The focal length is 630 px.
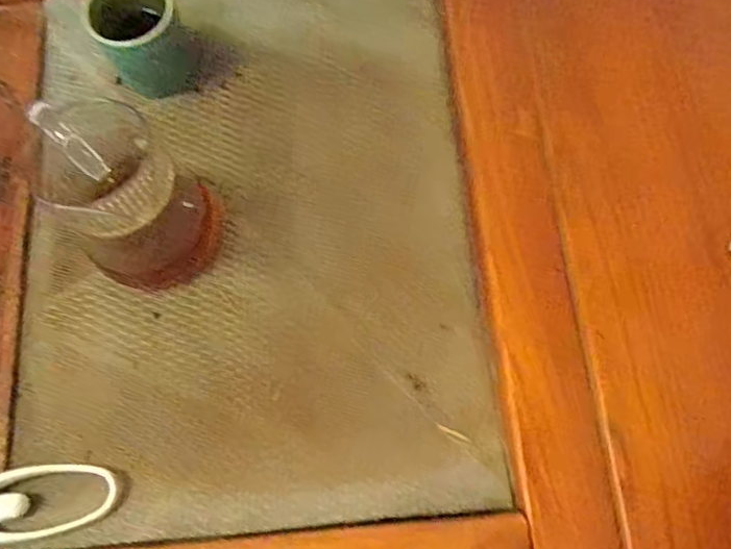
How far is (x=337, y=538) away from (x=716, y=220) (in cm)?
29.8

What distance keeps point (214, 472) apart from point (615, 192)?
0.308 meters

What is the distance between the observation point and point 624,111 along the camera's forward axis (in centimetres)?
41.8

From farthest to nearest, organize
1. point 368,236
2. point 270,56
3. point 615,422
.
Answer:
point 270,56 > point 368,236 > point 615,422

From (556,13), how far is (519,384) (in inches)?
10.62

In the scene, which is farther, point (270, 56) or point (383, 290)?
point (270, 56)

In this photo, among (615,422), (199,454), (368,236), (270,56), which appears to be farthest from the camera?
(270,56)

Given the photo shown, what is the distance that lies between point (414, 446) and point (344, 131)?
229 millimetres

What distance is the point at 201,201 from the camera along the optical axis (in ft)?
1.410

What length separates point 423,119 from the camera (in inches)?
18.24

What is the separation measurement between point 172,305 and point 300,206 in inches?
4.31

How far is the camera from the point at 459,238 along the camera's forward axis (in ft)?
1.397

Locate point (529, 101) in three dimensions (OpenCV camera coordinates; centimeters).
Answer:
(11.0, -11.7, 42.1)

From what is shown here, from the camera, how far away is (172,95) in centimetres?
46.4

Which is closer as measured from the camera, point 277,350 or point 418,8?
point 277,350

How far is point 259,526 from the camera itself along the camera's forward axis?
36.6 cm

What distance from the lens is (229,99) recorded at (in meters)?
0.468

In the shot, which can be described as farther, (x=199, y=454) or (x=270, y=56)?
(x=270, y=56)

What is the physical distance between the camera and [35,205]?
1.405ft

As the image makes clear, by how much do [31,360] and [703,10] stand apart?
1.702 feet

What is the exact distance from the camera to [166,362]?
413mm

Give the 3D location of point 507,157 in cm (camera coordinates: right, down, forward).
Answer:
(9.3, -7.6, 40.8)

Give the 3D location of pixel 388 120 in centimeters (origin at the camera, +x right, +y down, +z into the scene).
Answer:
(1.7, -11.5, 46.6)
